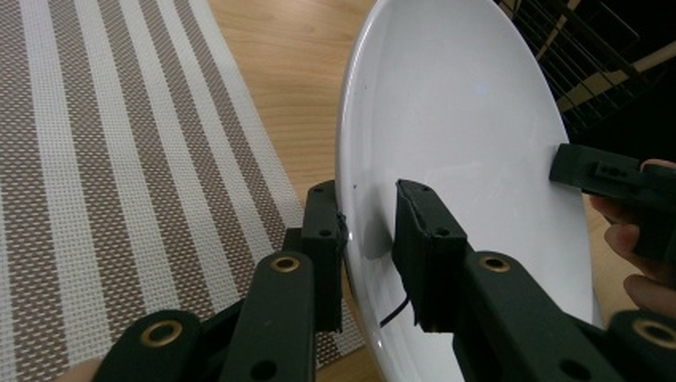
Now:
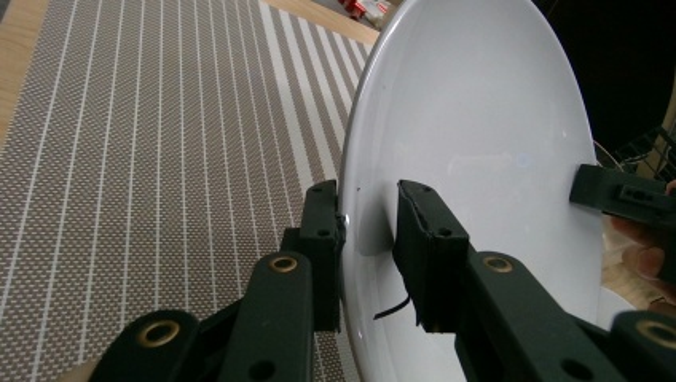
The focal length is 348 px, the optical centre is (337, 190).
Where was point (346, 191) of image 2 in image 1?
moved
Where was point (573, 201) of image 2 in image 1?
moved
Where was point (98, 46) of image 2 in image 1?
out of view
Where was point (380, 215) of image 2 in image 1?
moved
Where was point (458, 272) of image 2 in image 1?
on the gripper
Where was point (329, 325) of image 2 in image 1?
on the gripper
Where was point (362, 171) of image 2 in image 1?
moved
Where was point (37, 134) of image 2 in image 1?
out of view
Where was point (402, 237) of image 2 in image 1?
on the gripper
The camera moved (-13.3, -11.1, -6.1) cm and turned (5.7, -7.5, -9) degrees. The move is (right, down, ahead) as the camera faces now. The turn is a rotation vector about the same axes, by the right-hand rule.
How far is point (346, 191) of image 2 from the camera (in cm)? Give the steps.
Same point in image 1: it moved, so can't triangulate
Depth: about 8.9 cm
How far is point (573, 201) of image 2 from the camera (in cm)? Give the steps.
Same point in image 1: it moved, so can't triangulate
Depth: about 19.8 cm
